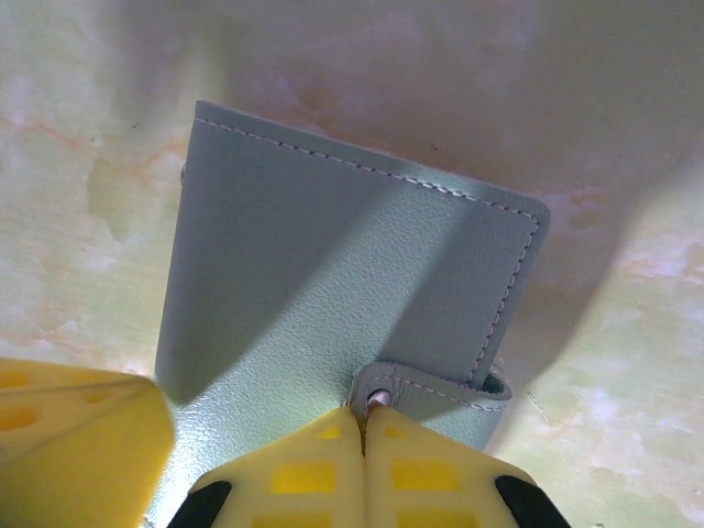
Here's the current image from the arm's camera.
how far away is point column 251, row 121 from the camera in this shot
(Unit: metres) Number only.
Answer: 0.08
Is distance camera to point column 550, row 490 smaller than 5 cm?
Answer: no
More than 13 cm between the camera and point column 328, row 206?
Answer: no
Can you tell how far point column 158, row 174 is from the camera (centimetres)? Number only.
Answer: 10
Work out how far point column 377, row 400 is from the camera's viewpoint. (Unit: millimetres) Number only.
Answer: 90
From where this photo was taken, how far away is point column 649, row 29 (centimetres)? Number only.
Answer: 9
